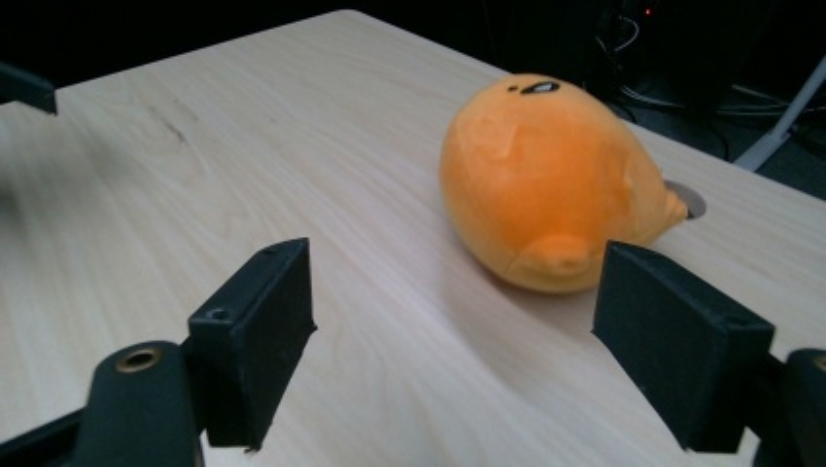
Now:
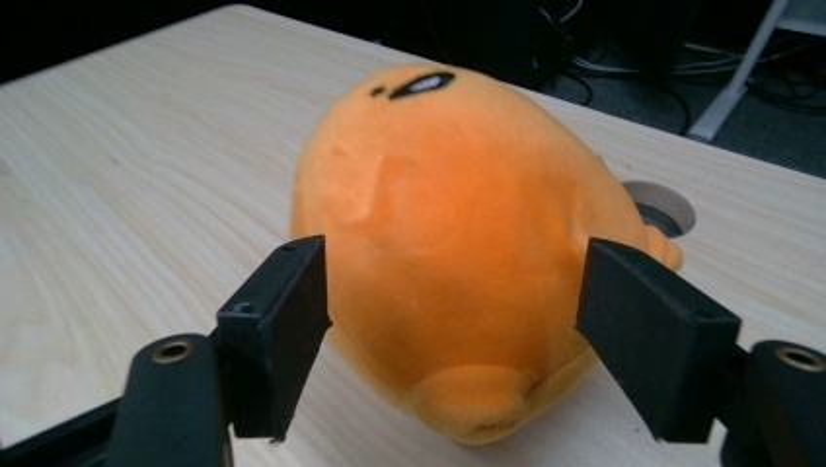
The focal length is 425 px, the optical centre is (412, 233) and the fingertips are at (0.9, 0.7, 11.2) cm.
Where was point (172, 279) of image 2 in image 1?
[329, 201]
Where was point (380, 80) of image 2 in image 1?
[514, 82]
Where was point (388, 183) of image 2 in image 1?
[521, 140]
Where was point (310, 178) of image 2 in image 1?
[466, 134]
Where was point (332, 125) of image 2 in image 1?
[480, 105]
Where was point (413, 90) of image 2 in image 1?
[536, 90]
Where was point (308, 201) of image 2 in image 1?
[465, 147]
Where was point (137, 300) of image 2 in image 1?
[306, 211]
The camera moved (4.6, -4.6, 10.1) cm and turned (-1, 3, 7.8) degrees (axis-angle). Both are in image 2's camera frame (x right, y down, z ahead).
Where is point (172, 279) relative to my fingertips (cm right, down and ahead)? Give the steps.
Match in image 1: (329, 201)
Lens distortion: small
Without the rotation = (329, 201) rotated by (1, -3, -7.8) degrees = (301, 206)
Parallax in x = 301 - 172 = 129 px
Pixels from centre = 301 - 412 = -111 px
Depth = (focal length * move right - pixels from centre * move ahead) / parallax = (425 * 4.6 - (-111) * 10.1) / 129 = (1955 - (-1121.1)) / 129 = 3076.1 / 129 = 23.8 cm
Right of the camera: about -13.6 cm
Down from the camera: about 2.6 cm
Offset = (right, down, depth) - fingertips = (-13.6, 2.6, 23.8) - (0.9, 0.7, 11.2) = (-14.5, 1.9, 12.6) cm
If I closed now, would that point be between the fingertips? no
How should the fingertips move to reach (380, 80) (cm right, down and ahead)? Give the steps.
Match in image 1: (514, 82)
Lens distortion: small
Without the rotation = (514, 82) rotated by (1, -3, -7.8) degrees = (470, 64)
Parallax in x = 470 - 380 = 90 px
Pixels from centre = 470 - 412 = 58 px
Depth = (focal length * move right - pixels from centre * move ahead) / parallax = (425 * 4.6 - 58 * 10.1) / 90 = (1955 - 585.8) / 90 = 1369.2 / 90 = 15.2 cm
Right of the camera = (x - centre x) * depth / focal length = (380 - 412) * 15.2 / 425 = -1.1 cm
Down from the camera = (y - centre y) * depth / focal length = (80 - 233) * 15.2 / 425 = -5.5 cm
Offset = (right, down, depth) - fingertips = (-1.1, -5.5, 15.2) - (0.9, 0.7, 11.2) = (-2.0, -6.2, 4.0) cm
If I closed now, would that point be between the fingertips? no
